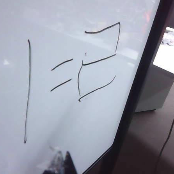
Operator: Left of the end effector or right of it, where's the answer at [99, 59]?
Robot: Right.
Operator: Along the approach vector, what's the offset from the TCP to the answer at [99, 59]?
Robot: 17.7 cm.
